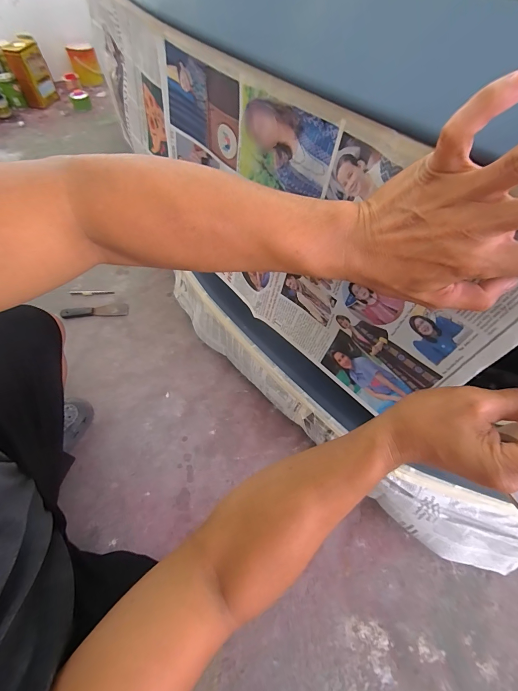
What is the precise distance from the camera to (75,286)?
1002 millimetres

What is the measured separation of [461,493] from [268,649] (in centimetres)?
46.1

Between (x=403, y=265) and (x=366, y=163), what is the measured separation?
0.110 metres

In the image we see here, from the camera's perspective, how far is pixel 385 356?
0.370 metres

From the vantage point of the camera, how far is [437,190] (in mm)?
200

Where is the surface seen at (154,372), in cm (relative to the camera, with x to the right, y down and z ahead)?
(-30.0, 7.6, 85.8)

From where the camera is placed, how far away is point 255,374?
0.730 meters

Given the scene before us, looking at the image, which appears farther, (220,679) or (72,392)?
(72,392)

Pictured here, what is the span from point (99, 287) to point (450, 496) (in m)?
1.093

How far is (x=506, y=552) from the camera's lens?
55.0 centimetres

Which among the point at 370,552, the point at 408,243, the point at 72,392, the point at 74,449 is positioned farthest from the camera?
the point at 72,392

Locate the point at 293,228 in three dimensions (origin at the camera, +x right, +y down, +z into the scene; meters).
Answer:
(0.025, -0.086, 0.226)

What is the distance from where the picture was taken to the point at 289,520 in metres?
0.256

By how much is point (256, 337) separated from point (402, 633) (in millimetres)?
646

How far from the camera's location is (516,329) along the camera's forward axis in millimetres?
254

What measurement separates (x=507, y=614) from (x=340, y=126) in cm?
90.0

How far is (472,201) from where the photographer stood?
0.190 meters

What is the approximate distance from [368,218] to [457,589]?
78.6cm

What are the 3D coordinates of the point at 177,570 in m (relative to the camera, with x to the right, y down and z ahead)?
(-0.071, 0.196, 0.261)

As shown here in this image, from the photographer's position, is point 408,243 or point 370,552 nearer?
point 408,243

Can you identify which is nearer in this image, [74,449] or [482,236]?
[482,236]

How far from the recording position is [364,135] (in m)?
0.259

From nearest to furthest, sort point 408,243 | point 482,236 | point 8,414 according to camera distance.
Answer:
point 482,236, point 408,243, point 8,414
